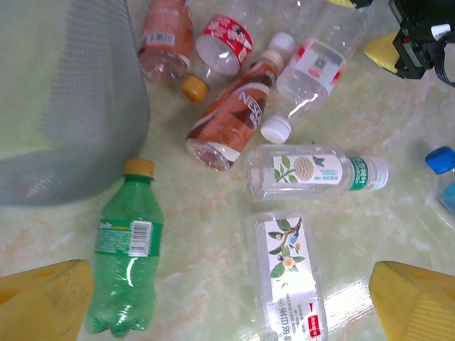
### How must the white-labelled bottle at pixel [285, 172] translate in the camera frame (left/right, up/down, forward/back) to arrive where the green-labelled bottle at pixel [126, 251] is?
1) 5.7 inches right, 2.8 inches down, 1.1 inches back
2) 5.7 inches left, 2.8 inches up, 1.1 inches back
3) 5.7 inches left, 2.8 inches down, 1.1 inches back
4) 5.7 inches right, 2.8 inches up, 1.1 inches back
3

### Would a person carrying the blue-capped bottle at pixel [439, 160] over to the green-labelled bottle at pixel [126, 251] have to move it toward the right or the left side of the photo?
1) left
2) right
1

### Which direction on screen, down or up, brings the green-labelled bottle at pixel [126, 251] to the blue-capped bottle at pixel [439, 160]?
1) up
2) down
1

